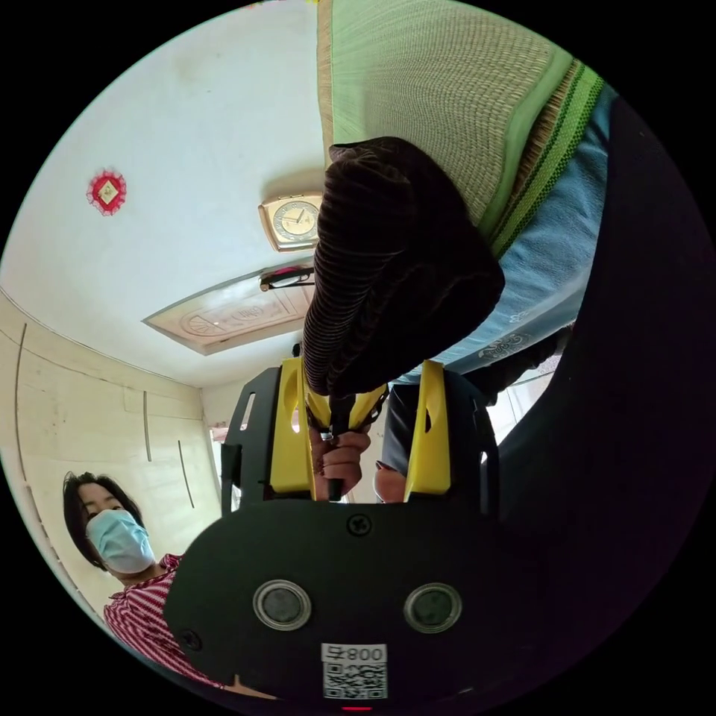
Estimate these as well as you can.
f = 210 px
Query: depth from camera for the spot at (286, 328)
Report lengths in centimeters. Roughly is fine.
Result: Maybe 274 centimeters.
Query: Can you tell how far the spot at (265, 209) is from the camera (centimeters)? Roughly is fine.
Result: Maybe 101 centimeters.
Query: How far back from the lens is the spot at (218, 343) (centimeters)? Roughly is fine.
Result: Close to 270 centimeters.
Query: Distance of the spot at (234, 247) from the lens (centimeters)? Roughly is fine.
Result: Looks like 125 centimeters.
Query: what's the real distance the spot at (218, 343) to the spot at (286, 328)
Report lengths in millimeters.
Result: Roughly 1122 millimeters.
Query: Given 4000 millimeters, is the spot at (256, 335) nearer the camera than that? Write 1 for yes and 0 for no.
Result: 1
